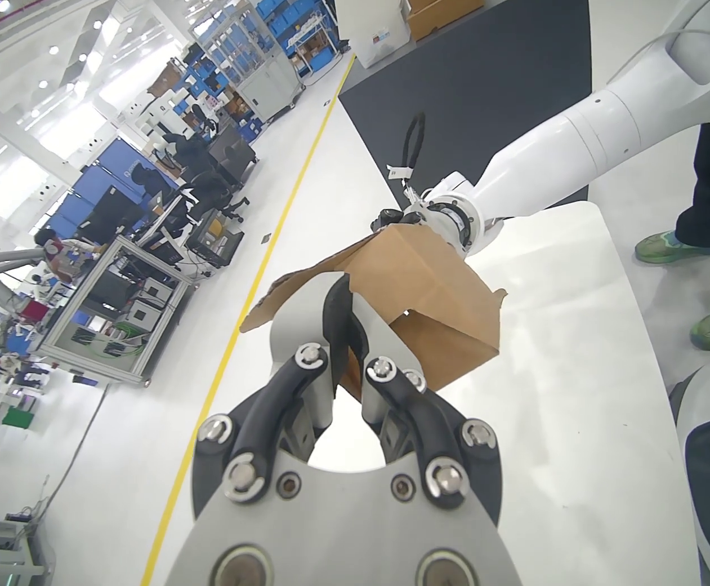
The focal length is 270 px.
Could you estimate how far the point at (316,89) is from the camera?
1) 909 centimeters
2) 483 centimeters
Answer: 2) 483 centimeters
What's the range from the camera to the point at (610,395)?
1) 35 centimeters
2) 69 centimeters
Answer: 1) 35 centimeters
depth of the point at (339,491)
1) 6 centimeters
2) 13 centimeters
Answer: 1) 6 centimeters
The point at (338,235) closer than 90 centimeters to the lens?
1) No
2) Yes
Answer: 1) No
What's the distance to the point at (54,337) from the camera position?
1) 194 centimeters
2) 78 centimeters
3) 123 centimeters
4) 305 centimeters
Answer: 1) 194 centimeters
